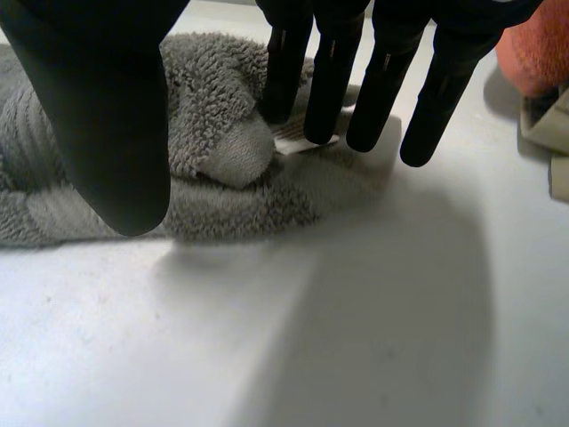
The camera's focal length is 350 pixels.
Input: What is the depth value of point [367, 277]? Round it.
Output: About 14 centimetres
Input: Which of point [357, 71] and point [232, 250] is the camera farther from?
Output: Point [357, 71]
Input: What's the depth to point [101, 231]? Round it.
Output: About 15 centimetres
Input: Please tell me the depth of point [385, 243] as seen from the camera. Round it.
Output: About 15 centimetres
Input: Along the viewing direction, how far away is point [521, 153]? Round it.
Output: About 20 centimetres
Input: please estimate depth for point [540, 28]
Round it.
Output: About 20 centimetres
